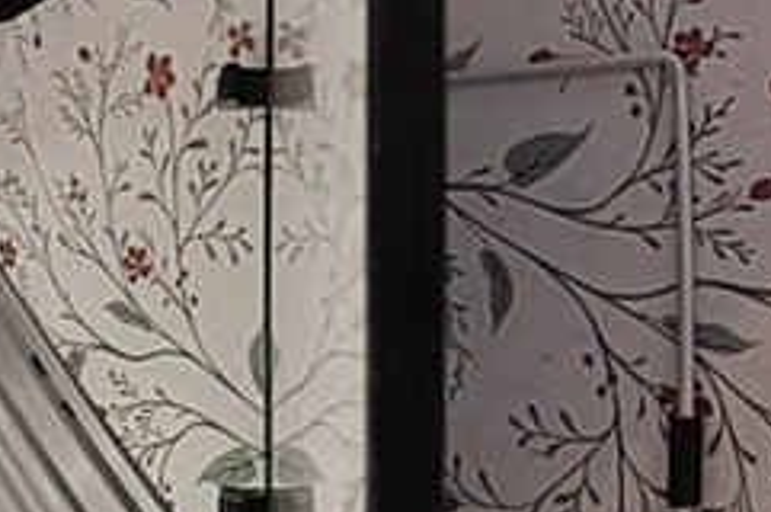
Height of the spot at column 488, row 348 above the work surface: 0 mm
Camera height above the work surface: 302 mm
